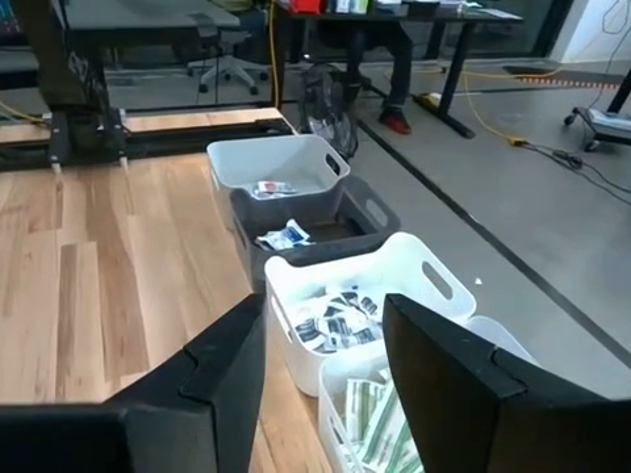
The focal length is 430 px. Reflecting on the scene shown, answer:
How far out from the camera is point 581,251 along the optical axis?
7.173ft

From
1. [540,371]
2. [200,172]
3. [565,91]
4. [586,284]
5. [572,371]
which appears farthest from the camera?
[565,91]

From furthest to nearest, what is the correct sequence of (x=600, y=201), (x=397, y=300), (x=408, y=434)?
(x=600, y=201), (x=408, y=434), (x=397, y=300)

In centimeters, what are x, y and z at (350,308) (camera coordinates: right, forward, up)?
(3.8, 48.2, -8.0)

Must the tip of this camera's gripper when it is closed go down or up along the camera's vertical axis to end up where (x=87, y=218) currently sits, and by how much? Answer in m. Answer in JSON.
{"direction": "up", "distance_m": 0.044}

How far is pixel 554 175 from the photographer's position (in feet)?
9.251

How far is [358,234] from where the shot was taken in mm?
632

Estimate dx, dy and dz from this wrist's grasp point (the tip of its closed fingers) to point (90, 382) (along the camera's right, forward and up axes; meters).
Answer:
(-0.225, 0.292, -0.125)

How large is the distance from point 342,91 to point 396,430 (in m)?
2.295

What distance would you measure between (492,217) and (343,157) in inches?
35.10

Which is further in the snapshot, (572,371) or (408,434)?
(572,371)

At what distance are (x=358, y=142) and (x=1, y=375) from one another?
8.853ft

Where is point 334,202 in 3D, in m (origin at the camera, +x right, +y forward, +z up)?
(0.028, 0.642, 0.050)

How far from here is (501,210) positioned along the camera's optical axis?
7.905 ft

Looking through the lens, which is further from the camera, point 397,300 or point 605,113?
point 605,113

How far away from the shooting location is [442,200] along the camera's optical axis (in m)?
2.433

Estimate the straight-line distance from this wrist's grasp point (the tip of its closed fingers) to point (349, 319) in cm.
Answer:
35.6

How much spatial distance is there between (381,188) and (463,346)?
243.6 cm

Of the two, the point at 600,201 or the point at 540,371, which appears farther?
the point at 600,201

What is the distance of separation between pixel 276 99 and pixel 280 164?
2.220m

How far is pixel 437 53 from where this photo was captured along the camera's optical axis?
4366 millimetres

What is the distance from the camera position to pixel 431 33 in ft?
14.176

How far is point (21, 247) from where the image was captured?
0.535 metres

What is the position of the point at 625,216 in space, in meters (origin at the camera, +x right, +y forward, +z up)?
(1.759, 2.510, 0.116)

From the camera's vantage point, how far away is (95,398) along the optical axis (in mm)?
389

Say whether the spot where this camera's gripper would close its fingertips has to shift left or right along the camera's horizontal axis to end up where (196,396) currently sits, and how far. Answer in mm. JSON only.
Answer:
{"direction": "left", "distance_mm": 20}

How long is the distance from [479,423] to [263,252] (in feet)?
1.344
